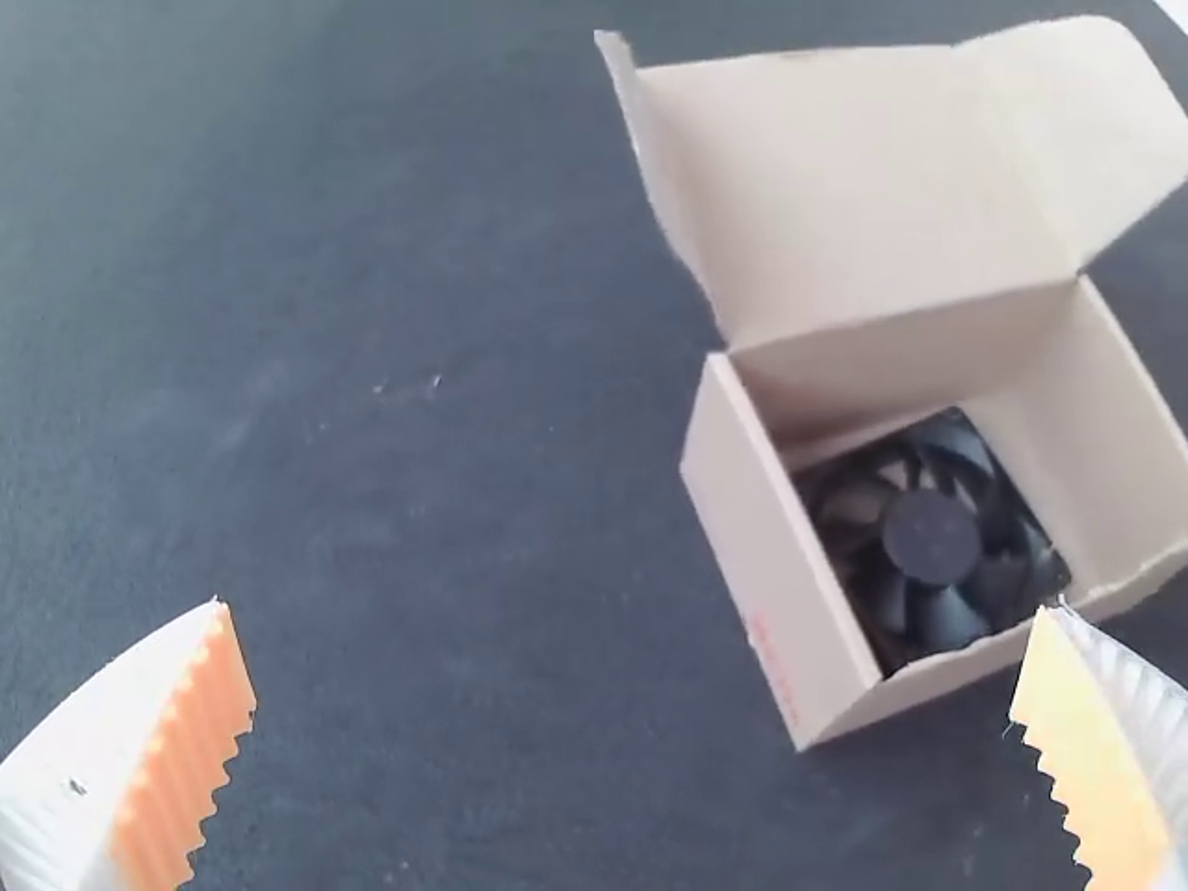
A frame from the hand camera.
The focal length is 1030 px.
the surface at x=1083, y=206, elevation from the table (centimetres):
12.0
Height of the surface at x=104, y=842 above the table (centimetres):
27.2
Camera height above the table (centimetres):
36.7
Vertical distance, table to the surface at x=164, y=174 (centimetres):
0.0
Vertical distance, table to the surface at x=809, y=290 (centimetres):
9.9
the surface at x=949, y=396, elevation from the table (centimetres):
1.6
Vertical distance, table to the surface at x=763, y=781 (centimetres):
0.0
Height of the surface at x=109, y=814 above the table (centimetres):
27.0
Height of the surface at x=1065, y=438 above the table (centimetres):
2.9
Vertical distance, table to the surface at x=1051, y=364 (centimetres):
4.6
